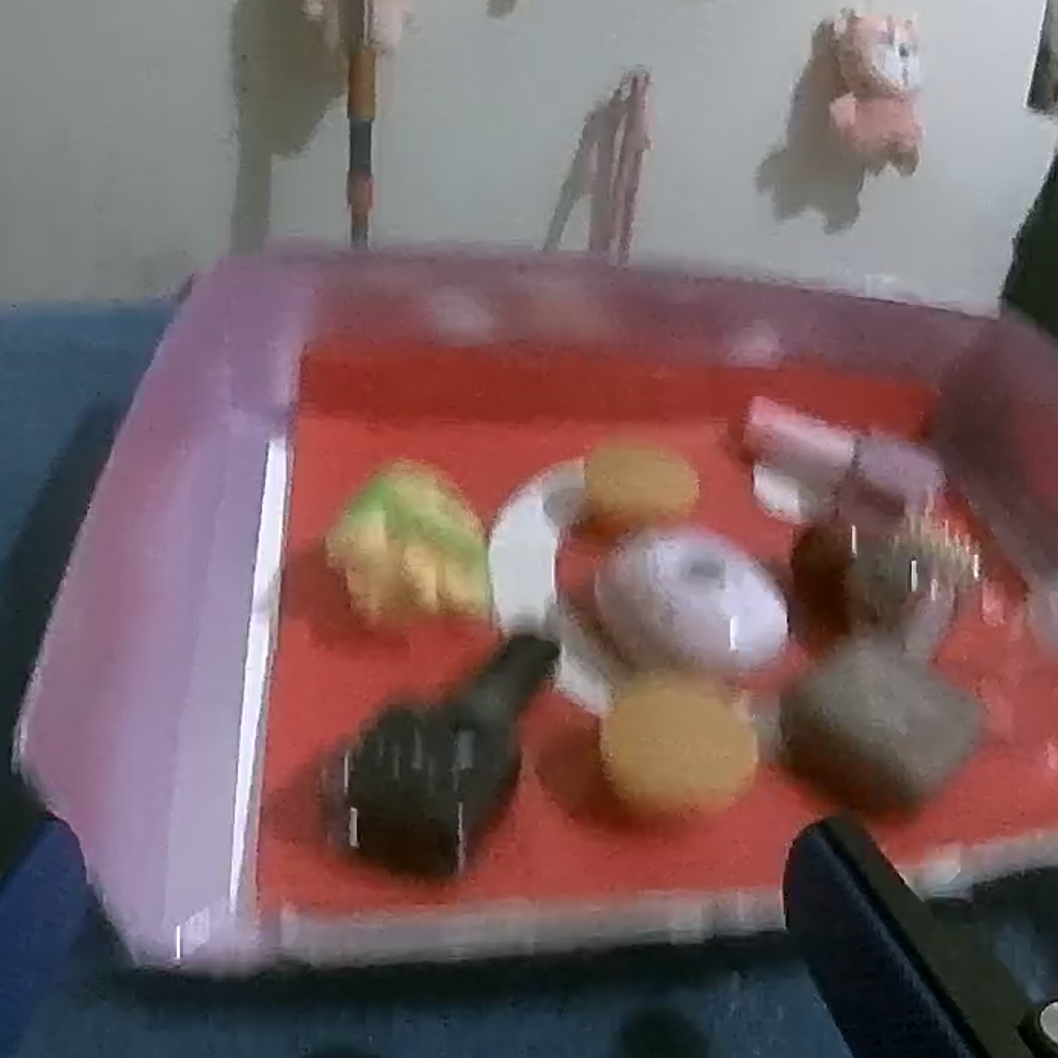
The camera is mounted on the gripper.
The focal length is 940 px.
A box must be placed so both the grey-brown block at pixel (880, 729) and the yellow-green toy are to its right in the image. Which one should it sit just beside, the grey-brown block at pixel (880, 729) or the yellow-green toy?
the yellow-green toy

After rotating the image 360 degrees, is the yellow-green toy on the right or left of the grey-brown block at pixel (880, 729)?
left

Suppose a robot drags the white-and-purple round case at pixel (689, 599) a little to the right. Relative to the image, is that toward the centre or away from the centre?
away from the centre

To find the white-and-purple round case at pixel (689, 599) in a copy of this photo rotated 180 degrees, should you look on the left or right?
left

